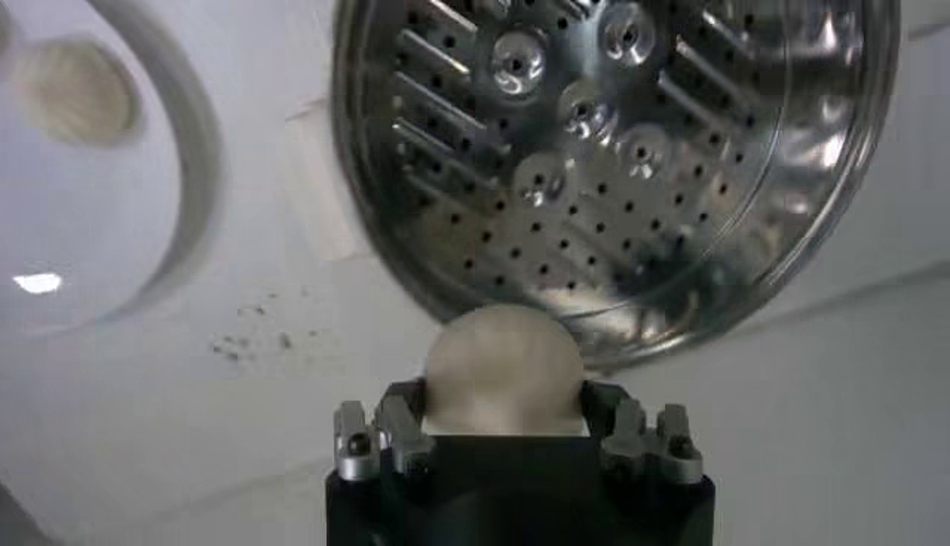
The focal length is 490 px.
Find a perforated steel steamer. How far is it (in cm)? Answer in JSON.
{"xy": [624, 163], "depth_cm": 33.0}
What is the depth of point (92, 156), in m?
0.42
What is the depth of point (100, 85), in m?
0.38
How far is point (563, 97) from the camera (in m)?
0.31
